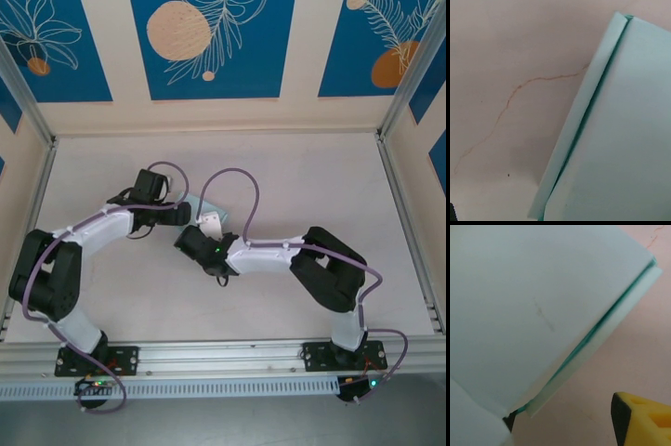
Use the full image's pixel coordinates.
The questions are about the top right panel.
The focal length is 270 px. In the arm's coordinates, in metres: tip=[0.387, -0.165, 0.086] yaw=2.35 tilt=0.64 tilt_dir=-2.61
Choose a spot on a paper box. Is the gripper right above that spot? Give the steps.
Paper box: at (664, 159)
Spot straight below the gripper: (579, 215)
Gap right in the picture ~ 0.032 m
Gap up in the picture ~ 0.020 m
Picture right, in the arm's axes = (cos(yaw), sin(yaw)) = (cos(2.35), sin(2.35)) = (-0.703, 0.711)
Picture up, in the arm's axes = (-sin(yaw), cos(yaw)) = (-0.711, -0.703)
Move = gap right * picture right + gap up * picture up = 0.032 * (-0.703, 0.711) + 0.020 * (-0.711, -0.703) = (-0.037, 0.009) m
Goal = tip + move = (0.387, -0.165) + (-0.037, 0.009) = (0.350, -0.156) m
Length of the move = sqrt((-0.037)**2 + 0.009**2) = 0.038 m
Lined up (within 0.02 m)? 0.038 >= 0.02, so no
